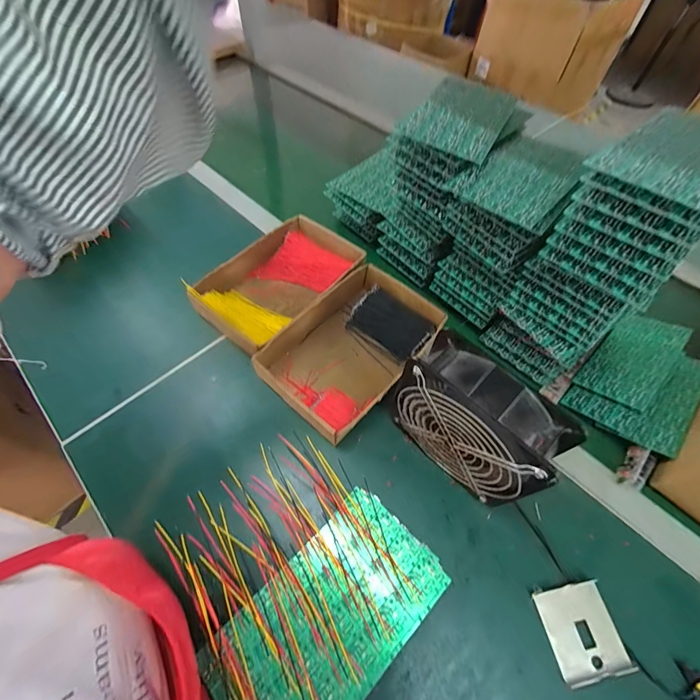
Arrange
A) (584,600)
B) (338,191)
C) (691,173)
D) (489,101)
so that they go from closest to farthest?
1. (691,173)
2. (584,600)
3. (489,101)
4. (338,191)

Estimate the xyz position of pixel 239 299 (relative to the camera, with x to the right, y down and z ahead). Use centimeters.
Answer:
(-16.5, -7.6, 50.8)

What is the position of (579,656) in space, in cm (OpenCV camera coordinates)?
(21.0, 28.0, 31.0)

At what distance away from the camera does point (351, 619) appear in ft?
0.91

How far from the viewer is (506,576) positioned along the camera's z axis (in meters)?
0.34

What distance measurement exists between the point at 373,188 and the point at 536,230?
295 mm

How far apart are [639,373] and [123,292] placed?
30.78 inches

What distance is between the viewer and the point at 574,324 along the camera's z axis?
38.5 cm

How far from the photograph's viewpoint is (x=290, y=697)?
0.825 feet

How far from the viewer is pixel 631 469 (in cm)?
38.7

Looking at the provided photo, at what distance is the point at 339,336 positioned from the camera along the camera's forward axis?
0.48m

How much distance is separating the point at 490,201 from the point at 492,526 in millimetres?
345

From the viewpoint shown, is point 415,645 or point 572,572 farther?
point 572,572

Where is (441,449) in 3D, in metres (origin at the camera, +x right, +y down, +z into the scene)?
(0.097, 0.105, 0.359)

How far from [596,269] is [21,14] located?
1.423 ft

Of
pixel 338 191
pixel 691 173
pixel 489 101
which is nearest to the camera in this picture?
pixel 691 173

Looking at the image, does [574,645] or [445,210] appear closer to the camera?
[574,645]

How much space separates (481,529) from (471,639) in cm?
9.5

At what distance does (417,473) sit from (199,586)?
9.36 inches

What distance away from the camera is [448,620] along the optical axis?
0.32 m

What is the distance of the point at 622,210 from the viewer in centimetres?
30.6

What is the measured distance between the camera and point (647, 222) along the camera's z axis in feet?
0.98
